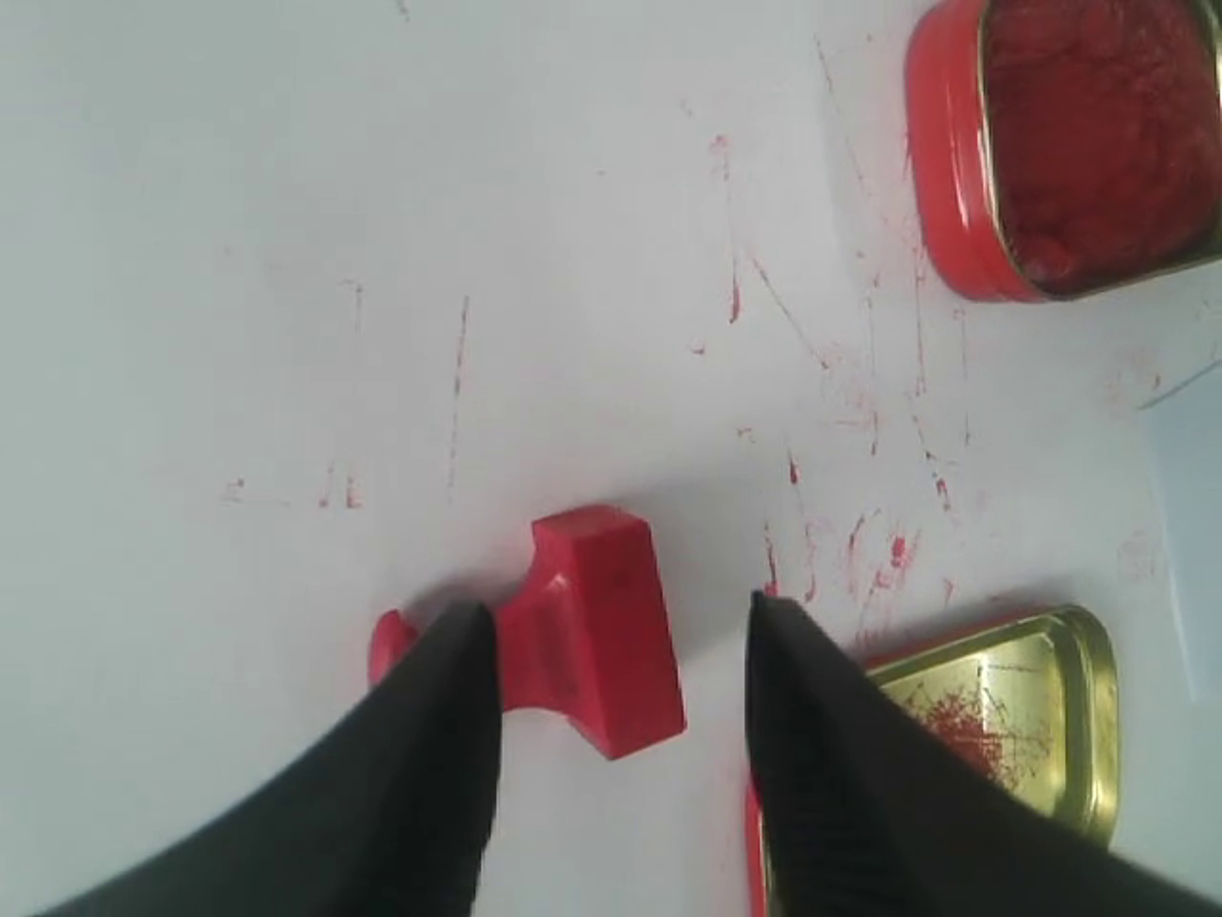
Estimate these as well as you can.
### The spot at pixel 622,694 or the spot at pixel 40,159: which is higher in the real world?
the spot at pixel 622,694

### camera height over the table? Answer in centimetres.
approximately 16.4 centimetres

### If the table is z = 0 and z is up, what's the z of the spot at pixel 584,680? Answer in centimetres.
approximately 1.9 centimetres

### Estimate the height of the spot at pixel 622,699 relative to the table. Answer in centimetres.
approximately 2.2 centimetres

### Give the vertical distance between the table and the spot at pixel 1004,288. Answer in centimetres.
approximately 1.8 centimetres

